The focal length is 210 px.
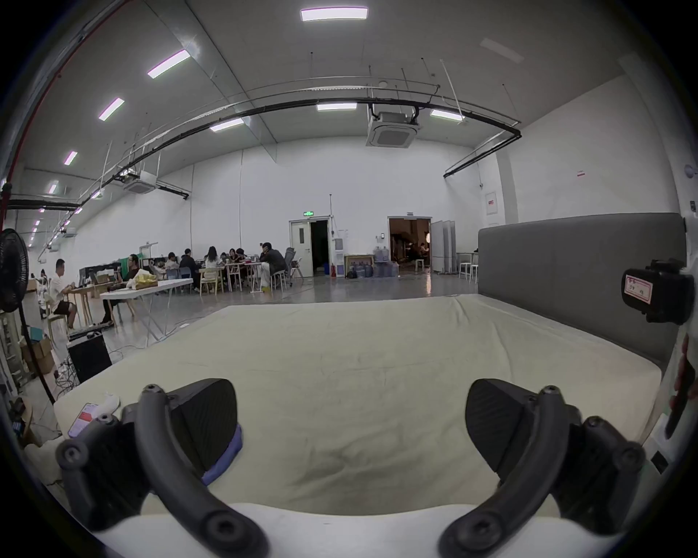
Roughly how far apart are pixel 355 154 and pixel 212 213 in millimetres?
5203

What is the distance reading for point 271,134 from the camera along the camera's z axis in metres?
5.470

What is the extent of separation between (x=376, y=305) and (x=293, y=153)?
6.980 m

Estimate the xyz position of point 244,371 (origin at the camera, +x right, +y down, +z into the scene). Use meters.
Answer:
(-0.348, 0.306, 0.591)

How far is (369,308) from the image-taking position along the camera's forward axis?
131.2 cm

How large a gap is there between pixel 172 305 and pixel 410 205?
23.780 ft

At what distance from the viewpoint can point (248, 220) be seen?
20.735ft

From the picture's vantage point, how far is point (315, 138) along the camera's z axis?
19.660 ft

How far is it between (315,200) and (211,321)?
20.290 ft

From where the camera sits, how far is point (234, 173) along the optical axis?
5855 mm

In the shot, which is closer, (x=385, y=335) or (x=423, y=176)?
(x=385, y=335)

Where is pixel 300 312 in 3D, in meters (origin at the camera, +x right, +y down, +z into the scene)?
(-0.310, 0.209, 1.288)

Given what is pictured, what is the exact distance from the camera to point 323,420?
0.401m

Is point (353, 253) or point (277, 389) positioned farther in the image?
point (353, 253)

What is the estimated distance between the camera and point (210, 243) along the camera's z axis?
5.837 m

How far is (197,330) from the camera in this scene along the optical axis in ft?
3.017

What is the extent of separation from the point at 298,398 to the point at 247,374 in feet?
0.712

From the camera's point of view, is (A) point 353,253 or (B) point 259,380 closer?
(B) point 259,380

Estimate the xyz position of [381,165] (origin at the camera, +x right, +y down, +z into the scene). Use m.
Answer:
(1.066, -3.815, 6.155)

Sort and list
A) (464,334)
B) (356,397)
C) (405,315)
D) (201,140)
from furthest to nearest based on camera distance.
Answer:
(201,140) > (405,315) > (464,334) > (356,397)

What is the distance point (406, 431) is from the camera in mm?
350

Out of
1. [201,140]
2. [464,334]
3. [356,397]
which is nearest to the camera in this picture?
[356,397]

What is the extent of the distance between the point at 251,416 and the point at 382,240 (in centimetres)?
666.1
